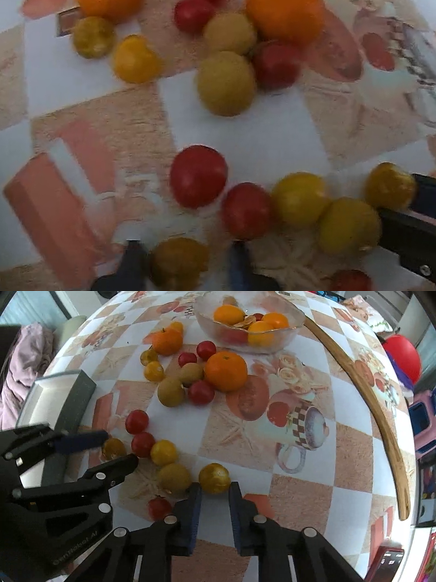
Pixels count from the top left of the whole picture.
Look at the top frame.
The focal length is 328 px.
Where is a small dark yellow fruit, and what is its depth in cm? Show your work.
Pixel: (179, 264)
Edge pixels: (150, 252), (202, 277)
Span in the image = √((202 − 150)² + (277 − 252)²) = 58 px
True span ≈ 2.1 cm
Depth = focal length × true span / span in the image = 328 × 2.1 / 58 = 11.9 cm
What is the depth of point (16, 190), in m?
0.135
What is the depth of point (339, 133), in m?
0.143
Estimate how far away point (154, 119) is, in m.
0.144
